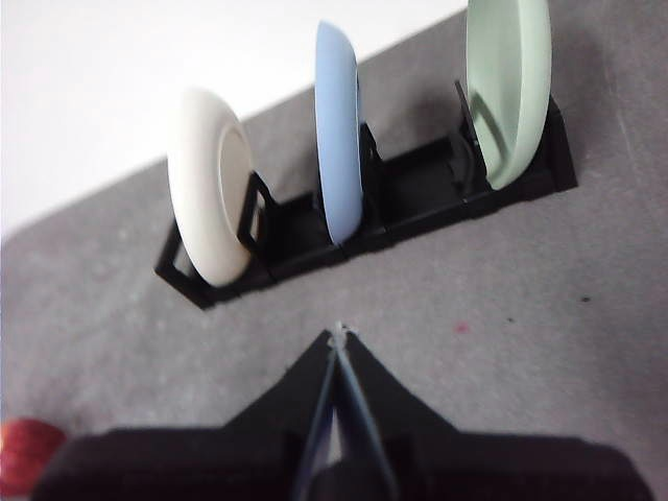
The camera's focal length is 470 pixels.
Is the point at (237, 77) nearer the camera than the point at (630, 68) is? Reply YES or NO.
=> NO
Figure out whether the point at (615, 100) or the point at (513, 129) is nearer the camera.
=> Out of the point at (513, 129) and the point at (615, 100), closest to the camera is the point at (513, 129).
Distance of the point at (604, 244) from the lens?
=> Looking through the camera, the point at (604, 244) is about 35.5 centimetres away.
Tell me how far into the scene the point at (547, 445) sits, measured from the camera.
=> The scene depth at the point at (547, 445) is 5.7 centimetres.
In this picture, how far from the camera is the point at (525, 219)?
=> In camera coordinates, the point at (525, 219) has a depth of 40.5 centimetres.
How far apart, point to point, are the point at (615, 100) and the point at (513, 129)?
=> The Euclidean distance from the point at (615, 100) to the point at (513, 129) measures 16.3 centimetres.
